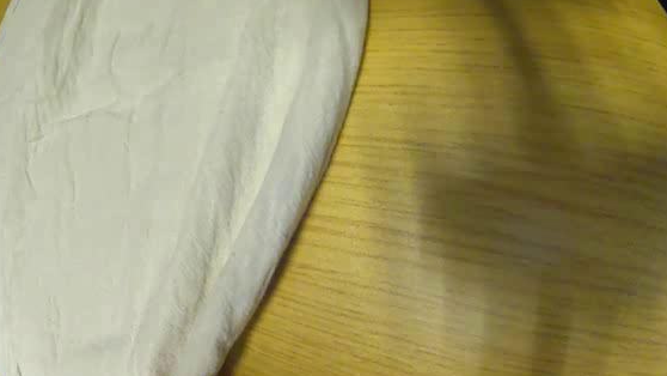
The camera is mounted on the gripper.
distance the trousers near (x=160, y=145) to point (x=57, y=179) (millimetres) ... 82
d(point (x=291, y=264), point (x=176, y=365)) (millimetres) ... 61
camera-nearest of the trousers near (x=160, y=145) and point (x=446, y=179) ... point (x=446, y=179)
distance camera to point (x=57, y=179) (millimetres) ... 161
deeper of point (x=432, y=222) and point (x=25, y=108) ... point (x=25, y=108)
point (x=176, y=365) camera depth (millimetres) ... 112
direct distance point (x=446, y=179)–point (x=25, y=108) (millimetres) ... 251
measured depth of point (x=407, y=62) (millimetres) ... 102
